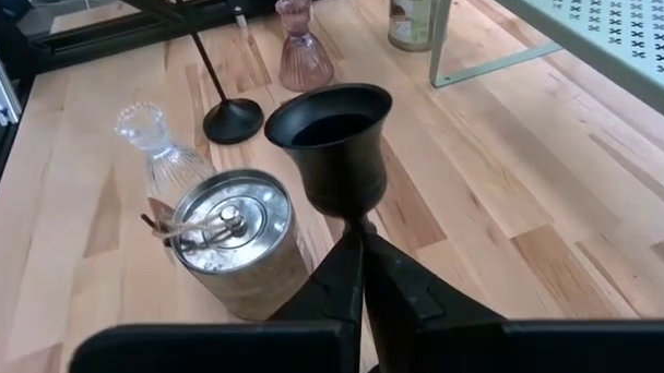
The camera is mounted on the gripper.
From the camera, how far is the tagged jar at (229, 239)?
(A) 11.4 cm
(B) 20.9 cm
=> B
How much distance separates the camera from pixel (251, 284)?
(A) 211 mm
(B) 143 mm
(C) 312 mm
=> A
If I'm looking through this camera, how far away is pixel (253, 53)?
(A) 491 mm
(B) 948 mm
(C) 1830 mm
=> A
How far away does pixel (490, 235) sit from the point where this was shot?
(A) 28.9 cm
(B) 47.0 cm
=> A
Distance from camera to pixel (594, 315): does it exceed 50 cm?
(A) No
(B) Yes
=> A
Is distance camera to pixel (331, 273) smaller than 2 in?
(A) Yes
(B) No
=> B
